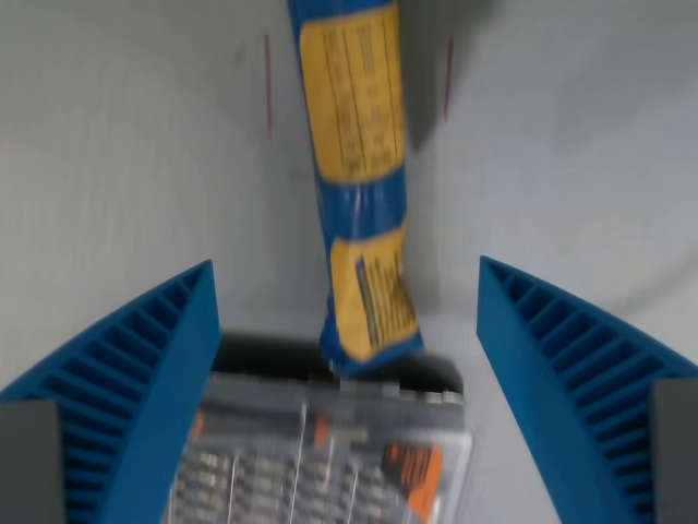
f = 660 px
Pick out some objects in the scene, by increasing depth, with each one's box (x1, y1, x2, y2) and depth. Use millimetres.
- blue and yellow tube: [289, 0, 423, 376], 198 mm
- clear plastic case: [164, 374, 472, 524], 279 mm

